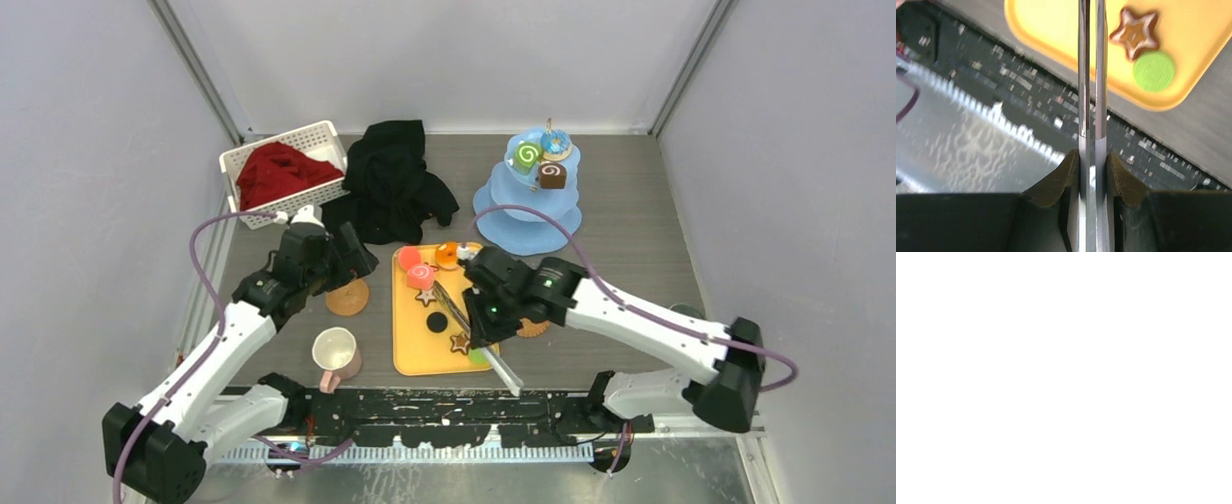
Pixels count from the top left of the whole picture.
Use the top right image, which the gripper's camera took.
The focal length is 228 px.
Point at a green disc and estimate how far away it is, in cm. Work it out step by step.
Pixel: (1153, 71)
Edges: (1133, 71), (1175, 71)
Size in the image = 1175 - 1133 = 42 px
Physical size ≈ 4.3 cm
Depth = focal length * physical size / size in the image = 228 * 4.3 / 42 = 23.3 cm
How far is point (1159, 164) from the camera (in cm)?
30.5
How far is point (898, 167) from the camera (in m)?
0.566
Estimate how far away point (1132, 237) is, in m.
0.056
